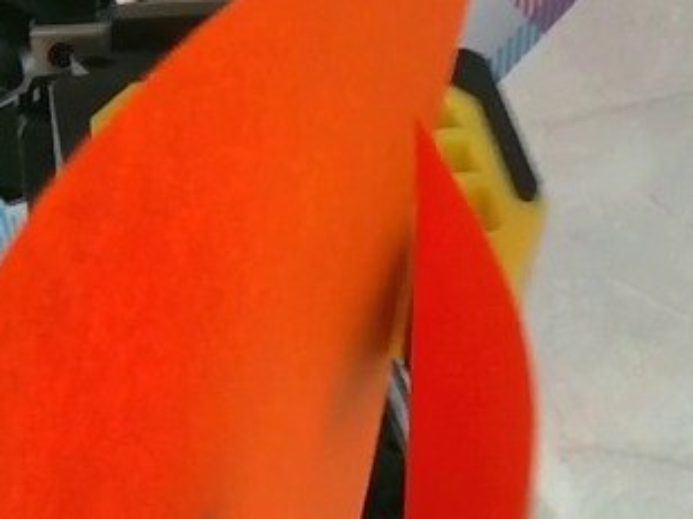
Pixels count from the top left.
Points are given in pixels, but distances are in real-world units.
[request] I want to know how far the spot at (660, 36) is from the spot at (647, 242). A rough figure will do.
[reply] 18 cm
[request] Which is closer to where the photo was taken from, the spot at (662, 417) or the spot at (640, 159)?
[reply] the spot at (662, 417)
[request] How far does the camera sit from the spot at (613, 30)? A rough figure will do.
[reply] 68 cm
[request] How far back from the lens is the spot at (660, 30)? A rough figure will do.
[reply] 64 cm
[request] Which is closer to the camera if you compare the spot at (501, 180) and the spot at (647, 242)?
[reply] the spot at (501, 180)
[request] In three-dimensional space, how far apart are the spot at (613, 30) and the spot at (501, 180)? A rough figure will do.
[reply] 57 cm
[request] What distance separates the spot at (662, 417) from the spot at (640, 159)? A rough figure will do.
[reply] 19 cm
